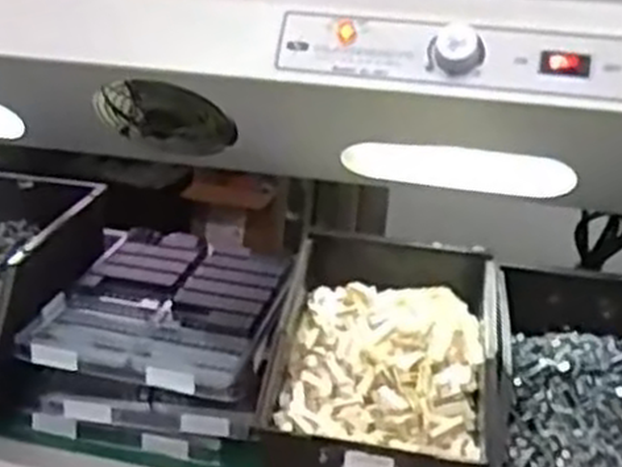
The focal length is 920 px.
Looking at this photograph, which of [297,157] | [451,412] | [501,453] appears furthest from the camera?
[297,157]

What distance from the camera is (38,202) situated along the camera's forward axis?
844 millimetres

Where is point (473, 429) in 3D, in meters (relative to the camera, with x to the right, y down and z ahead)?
(0.112, 0.136, 0.650)

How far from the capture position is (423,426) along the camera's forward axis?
64.2 cm

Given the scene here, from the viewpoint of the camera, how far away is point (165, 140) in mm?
762

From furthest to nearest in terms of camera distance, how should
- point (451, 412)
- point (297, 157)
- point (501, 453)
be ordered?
point (297, 157), point (451, 412), point (501, 453)

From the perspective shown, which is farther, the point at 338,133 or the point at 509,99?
the point at 338,133

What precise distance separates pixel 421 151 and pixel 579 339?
18.5cm

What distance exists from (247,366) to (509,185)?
256 millimetres

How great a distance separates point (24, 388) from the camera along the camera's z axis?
67.1 centimetres

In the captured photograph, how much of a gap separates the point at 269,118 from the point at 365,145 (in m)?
0.078

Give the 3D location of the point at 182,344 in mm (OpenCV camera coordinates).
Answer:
(-96, 83, 678)

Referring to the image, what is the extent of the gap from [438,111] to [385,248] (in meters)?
0.149

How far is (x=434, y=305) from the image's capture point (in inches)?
29.61

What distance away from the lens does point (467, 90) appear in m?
0.636

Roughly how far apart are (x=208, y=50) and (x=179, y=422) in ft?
0.878

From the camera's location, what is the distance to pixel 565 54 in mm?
631

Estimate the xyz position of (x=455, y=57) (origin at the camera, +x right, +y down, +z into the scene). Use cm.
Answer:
(9.6, -11.8, 62.7)

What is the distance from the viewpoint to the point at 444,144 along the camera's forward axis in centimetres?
71.0

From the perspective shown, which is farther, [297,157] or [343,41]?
[297,157]

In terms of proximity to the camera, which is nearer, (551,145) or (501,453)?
(501,453)

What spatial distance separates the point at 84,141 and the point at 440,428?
39.8 cm

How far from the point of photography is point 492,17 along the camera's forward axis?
2.118 ft
